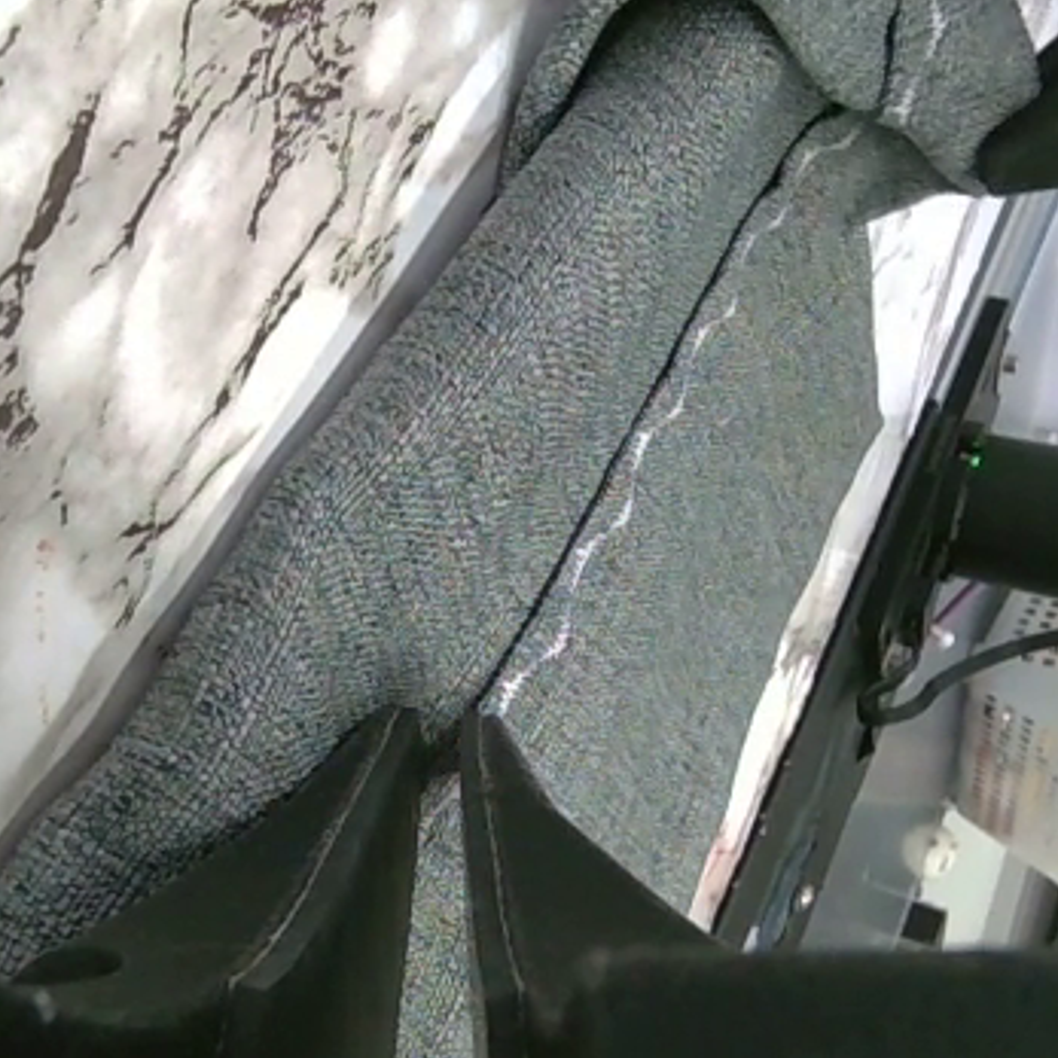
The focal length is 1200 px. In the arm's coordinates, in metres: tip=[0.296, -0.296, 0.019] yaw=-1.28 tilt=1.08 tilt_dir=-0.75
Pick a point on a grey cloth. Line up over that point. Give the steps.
Grey cloth: at (559, 513)
Going straight down, the gripper lands at: (417, 738)
Gap right in the picture ≈ 0.029 m
Gap up in the picture ≈ 0.021 m
Picture right, in the arm's axes = (cos(yaw), sin(yaw)) = (cos(-1.28), sin(-1.28)) = (0.287, -0.958)
Picture up, in the arm's axes = (-sin(yaw), cos(yaw)) = (0.958, 0.287)
Move = gap right × picture right + gap up × picture up = 0.029 × (0.287, -0.958) + 0.021 × (0.958, 0.287) = (0.028, -0.022) m
Goal = tip + move = (0.296, -0.296) + (0.028, -0.022) = (0.324, -0.318) m
Distance to move = √(0.028² + (-0.022)²) = 0.036 m
Lined up to begin with (within 0.02 m)? 0.036 ≥ 0.02, so no
